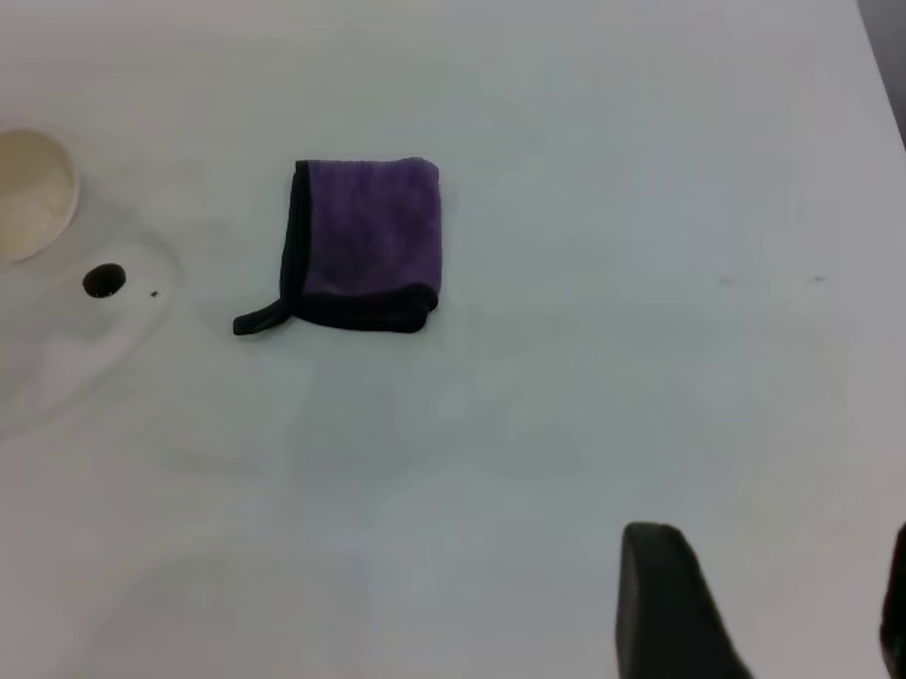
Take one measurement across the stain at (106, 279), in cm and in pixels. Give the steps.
Actual span: about 2.8 cm
Endpoints: (85, 290), (124, 271)
Span in pixels = sqrt((124 - 85)^2 + (290 - 271)^2) = 43 px
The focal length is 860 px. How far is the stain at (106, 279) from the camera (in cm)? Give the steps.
Distance from the camera = focal length * actual span / span in pixels = 860 * 2.8 / 43 = 56.0 cm
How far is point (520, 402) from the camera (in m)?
0.524
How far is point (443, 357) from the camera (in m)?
0.541
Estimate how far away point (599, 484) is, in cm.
49.7
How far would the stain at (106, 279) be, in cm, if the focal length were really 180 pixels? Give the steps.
Distance from the camera = focal length * actual span / span in pixels = 180 * 2.8 / 43 = 11.7 cm
